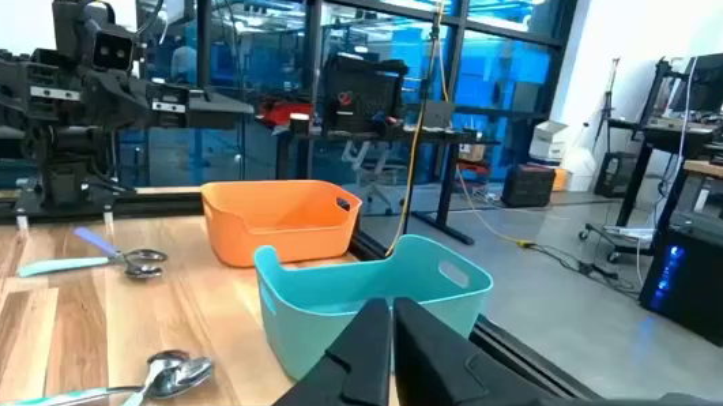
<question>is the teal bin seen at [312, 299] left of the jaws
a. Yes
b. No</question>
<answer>a</answer>
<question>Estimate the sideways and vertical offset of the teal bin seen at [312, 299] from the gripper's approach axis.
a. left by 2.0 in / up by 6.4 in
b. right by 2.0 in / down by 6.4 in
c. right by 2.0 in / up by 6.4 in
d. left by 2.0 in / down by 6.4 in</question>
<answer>d</answer>
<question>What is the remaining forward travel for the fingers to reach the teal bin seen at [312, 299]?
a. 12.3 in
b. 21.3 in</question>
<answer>a</answer>
